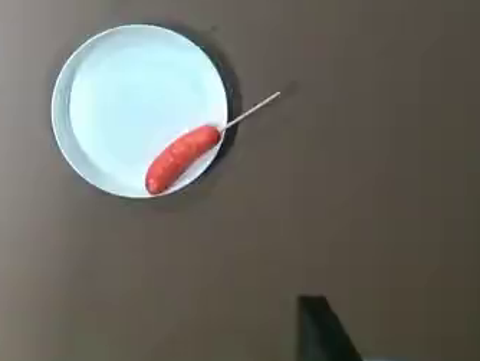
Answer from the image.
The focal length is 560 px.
Input: to get to the plate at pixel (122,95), which way does the gripper go and how far on each axis
Measure in centimeters. Answer in a sentence.
Output: In gripper coordinates, the offset from the fingertips to the plate is 4.0 cm left, 1.5 cm up and 43.6 cm forward.
